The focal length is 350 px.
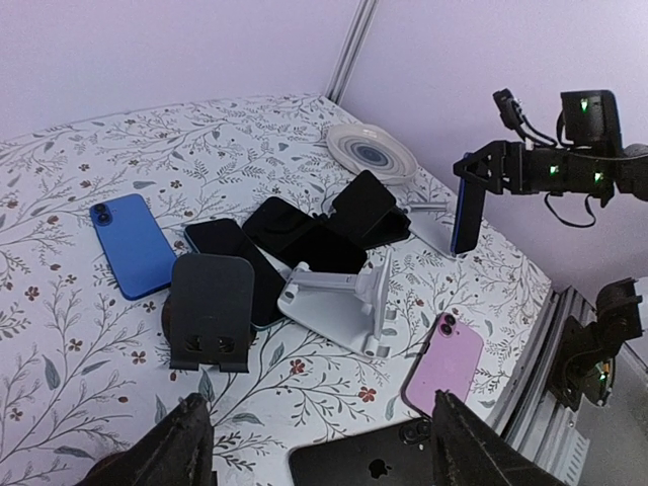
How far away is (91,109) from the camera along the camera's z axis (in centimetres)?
47.0

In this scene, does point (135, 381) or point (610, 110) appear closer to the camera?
point (135, 381)

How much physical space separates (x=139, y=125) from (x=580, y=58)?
79.0 centimetres

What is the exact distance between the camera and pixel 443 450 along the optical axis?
0.080 m

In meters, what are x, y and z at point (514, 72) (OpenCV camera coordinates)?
(0.377, -0.323, 0.546)

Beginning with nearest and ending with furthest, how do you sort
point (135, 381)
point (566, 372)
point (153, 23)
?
1. point (135, 381)
2. point (566, 372)
3. point (153, 23)

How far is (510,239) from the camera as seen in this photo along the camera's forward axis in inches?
26.12

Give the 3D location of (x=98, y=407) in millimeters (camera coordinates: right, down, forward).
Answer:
(-181, 138, 219)

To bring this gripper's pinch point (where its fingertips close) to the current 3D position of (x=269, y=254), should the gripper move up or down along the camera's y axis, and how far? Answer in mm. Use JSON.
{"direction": "up", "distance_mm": 33}

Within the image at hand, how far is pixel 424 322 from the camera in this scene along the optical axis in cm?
39.9

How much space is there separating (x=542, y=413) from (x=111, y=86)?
80.9 centimetres

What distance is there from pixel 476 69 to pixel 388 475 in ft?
2.307

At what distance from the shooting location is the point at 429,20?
0.625m

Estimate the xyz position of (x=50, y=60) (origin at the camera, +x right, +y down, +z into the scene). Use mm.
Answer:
(-408, -269, 361)

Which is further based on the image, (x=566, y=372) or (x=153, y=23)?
(x=153, y=23)

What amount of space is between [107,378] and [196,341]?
0.088 meters

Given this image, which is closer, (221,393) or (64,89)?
(221,393)

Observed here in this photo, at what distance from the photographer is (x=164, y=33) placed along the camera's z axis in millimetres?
471

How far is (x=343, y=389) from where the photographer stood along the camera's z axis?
30.7 centimetres

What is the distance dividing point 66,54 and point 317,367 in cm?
56.1

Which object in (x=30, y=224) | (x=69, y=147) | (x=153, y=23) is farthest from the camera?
(x=153, y=23)

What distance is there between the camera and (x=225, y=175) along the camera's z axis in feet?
1.574

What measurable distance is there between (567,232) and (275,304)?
0.587 metres

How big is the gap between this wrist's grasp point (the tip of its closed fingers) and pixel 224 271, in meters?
0.192

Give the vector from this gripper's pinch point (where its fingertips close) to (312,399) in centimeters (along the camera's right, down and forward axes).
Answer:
(-0.8, 9.4, 19.7)

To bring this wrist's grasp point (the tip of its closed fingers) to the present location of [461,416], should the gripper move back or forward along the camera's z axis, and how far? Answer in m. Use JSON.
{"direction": "back", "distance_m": 0.019}

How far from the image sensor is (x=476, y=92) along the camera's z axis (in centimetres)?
61.9
